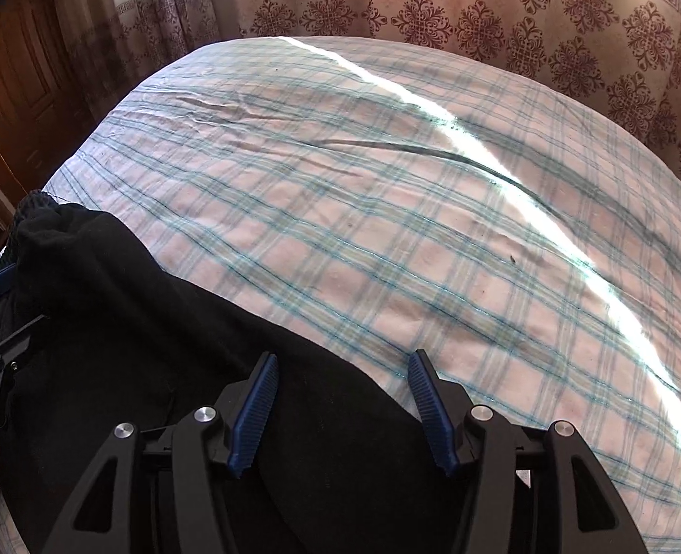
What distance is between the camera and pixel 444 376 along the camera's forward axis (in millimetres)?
113

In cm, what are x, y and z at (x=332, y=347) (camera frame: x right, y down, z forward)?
(-0.4, 3.1, 12.6)

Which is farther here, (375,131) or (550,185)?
(375,131)

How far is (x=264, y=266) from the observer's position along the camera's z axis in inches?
5.91

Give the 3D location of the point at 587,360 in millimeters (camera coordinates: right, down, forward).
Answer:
(124, 42, 104)

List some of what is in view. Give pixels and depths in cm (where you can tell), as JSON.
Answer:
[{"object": "pants", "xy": [134, 325], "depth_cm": 11.0}, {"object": "wooden door", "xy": [10, 85]}]

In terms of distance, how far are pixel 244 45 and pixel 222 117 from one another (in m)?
0.234

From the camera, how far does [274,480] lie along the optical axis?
0.288 feet

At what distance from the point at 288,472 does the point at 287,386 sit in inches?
1.36

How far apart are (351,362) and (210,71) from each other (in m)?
0.390

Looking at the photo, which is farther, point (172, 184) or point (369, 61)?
point (369, 61)

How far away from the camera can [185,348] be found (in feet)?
0.371

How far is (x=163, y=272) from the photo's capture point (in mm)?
119

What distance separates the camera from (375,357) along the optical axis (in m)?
0.122

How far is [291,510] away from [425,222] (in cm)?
15.1

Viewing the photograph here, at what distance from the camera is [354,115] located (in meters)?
0.207

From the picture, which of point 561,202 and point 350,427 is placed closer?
point 350,427

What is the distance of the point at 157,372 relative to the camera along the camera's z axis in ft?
0.361
